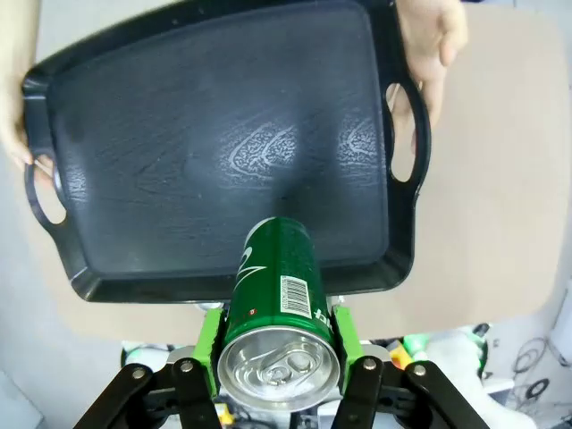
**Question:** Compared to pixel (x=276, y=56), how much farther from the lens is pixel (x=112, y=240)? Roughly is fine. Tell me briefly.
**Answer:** Around 8 cm deeper.

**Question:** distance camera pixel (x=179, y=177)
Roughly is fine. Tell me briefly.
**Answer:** Estimated at 31 cm.

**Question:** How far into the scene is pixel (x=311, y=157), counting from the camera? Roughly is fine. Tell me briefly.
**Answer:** 30 cm from the camera.

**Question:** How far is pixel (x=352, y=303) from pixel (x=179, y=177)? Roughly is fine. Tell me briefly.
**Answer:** 40 cm or so.

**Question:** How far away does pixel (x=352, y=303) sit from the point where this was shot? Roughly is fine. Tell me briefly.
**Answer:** Maybe 58 cm.

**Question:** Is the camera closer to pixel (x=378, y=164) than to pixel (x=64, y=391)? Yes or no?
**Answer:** Yes

